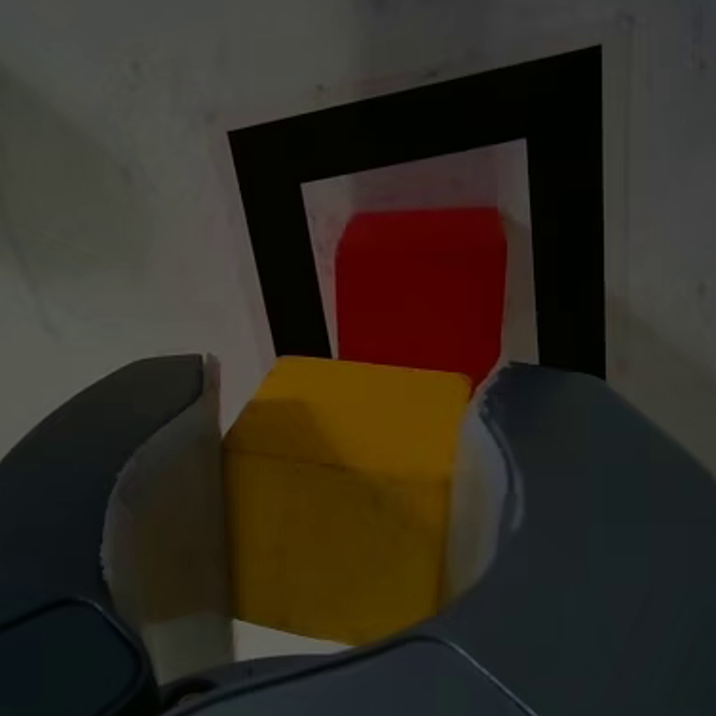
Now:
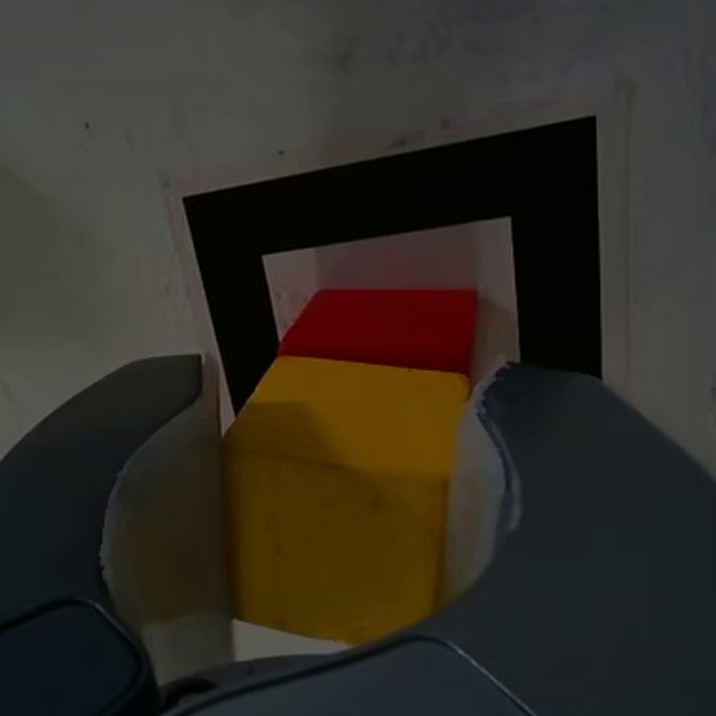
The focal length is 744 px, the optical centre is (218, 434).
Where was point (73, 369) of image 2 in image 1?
[116, 301]
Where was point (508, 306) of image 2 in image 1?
[523, 221]
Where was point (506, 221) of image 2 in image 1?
[521, 143]
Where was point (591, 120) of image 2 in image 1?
[597, 49]
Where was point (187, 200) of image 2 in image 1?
[231, 134]
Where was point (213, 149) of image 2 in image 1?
[256, 85]
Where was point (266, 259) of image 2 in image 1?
[304, 186]
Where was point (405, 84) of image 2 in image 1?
[434, 20]
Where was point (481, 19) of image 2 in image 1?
out of view
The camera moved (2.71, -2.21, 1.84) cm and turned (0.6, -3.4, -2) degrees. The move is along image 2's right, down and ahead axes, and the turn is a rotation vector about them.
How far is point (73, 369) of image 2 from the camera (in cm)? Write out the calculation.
Same point in image 1: (116, 301)
Lens distortion: small
With the camera's turn undone = (116, 301) rotated by (-0.6, 3.4, 2) degrees = (165, 307)
Shift in x = 165 - 73 = 92 px
Pixels from centre = 165 - 218 = -53 px
Depth = (focal length * move right - pixels from centre * move ahead) / shift = (744 * 2.71 - (-53) * 1.84) / 92 = (2016.24 - (-97.52)) / 92 = 2113.76 / 92 = 23.0 cm
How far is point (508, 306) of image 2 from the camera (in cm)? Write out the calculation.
Same point in image 1: (523, 221)
Lens distortion: small
With the camera's turn undone = (523, 221) rotated by (-0.6, 3.4, 2) degrees = (582, 236)
Shift in x = 582 - 508 = 74 px
Pixels from centre = 582 - 218 = 364 px
Depth = (focal length * move right - pixels from centre * move ahead) / shift = (744 * 2.71 - 364 * 1.84) / 74 = (2016.24 - 669.76) / 74 = 1346.48 / 74 = 18.2 cm
